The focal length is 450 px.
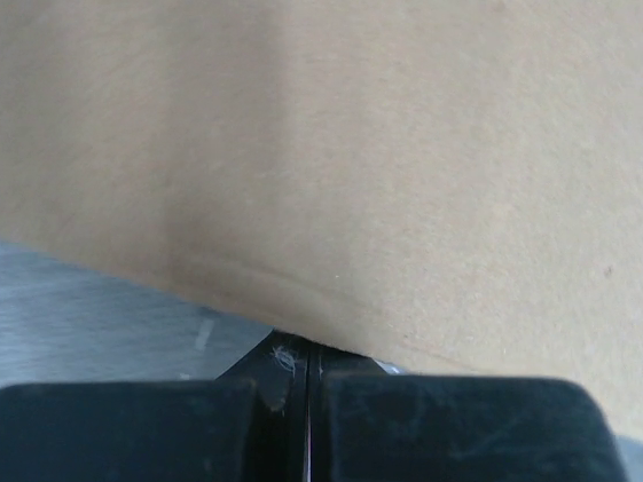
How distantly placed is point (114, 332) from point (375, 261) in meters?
0.083

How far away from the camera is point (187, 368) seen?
143 millimetres

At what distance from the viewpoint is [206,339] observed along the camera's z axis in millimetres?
144

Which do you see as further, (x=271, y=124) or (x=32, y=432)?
(x=271, y=124)

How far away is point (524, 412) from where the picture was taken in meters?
0.034

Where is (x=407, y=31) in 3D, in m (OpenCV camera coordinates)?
(0.023, -0.057, 0.123)

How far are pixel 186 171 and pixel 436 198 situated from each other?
0.241ft

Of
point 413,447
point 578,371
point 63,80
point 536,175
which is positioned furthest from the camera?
point 578,371

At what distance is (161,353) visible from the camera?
0.458 ft

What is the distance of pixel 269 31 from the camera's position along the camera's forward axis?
0.384ft

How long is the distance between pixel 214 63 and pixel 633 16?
0.122 meters

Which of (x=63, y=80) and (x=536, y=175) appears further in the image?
(x=536, y=175)

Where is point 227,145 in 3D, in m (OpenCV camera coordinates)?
(-0.025, -0.026, 0.122)

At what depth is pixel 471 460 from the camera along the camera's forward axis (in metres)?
0.031

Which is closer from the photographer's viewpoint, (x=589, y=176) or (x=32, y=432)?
(x=32, y=432)

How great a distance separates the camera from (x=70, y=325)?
0.130 m

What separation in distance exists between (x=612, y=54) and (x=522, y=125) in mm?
34

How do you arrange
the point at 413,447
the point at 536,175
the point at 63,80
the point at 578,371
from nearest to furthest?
the point at 413,447
the point at 63,80
the point at 536,175
the point at 578,371

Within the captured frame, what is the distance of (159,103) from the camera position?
118 mm

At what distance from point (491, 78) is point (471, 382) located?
0.117 metres

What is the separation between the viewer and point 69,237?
4.81 inches

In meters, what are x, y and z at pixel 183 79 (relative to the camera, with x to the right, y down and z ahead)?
(-0.036, -0.042, 0.117)

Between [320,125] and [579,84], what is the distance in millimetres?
80
